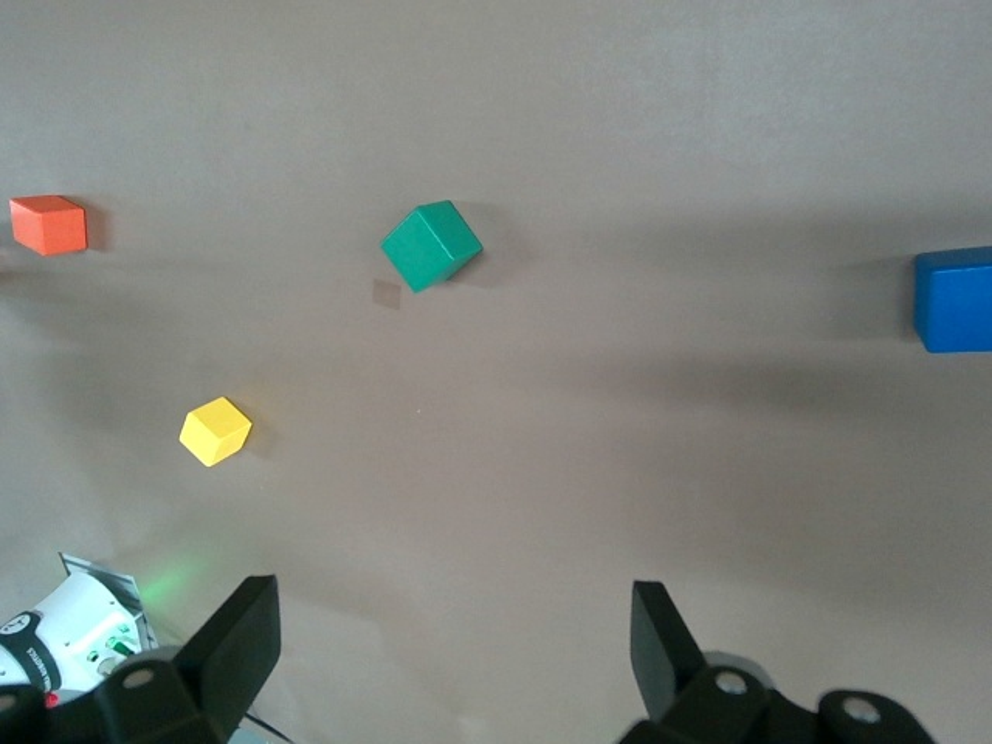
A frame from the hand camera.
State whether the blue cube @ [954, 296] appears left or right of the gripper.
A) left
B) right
B)
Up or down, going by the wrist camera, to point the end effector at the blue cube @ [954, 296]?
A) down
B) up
B)
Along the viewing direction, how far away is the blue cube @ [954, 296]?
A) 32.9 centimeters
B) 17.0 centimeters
A)
